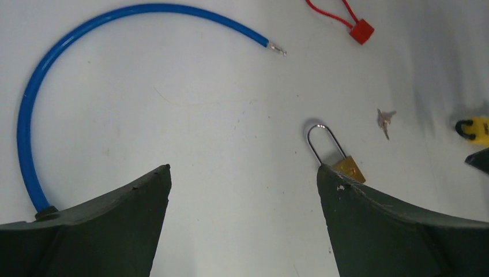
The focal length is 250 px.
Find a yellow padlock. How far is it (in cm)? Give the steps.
Position in the image: (473, 128)
Opposite edges: (472, 118), (472, 142)
Apparent span = 142 - 118 = 24 px
Real span ≈ 4.2 cm
Distance from the camera = focal length · real span / apparent span = 250 · 4.2 / 24 = 43.8 cm
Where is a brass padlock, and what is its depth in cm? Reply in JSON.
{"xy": [347, 167], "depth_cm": 36.6}
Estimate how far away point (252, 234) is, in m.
0.335
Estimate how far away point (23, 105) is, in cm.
30.1
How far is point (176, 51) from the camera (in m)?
0.363
